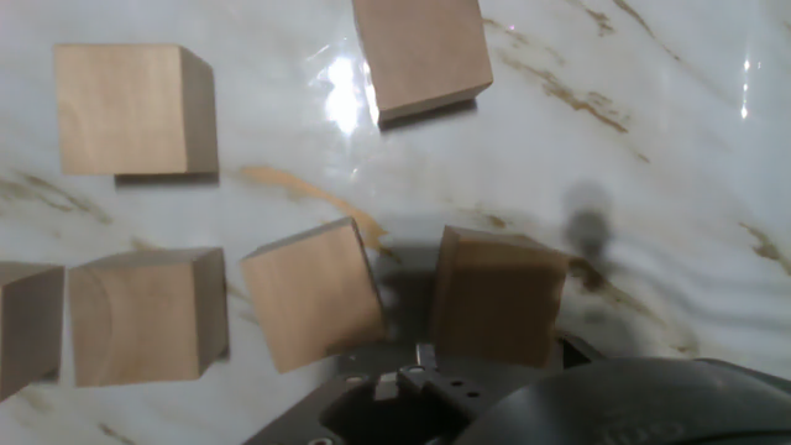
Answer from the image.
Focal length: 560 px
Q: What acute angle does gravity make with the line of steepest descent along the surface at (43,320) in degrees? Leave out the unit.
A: 1
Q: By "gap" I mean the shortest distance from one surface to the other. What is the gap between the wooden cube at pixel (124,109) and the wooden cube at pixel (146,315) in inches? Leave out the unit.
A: 1.6
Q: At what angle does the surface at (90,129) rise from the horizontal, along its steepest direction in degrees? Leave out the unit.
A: 1
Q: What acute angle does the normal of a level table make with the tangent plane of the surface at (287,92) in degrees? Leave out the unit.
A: 90
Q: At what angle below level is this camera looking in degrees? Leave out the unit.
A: 85
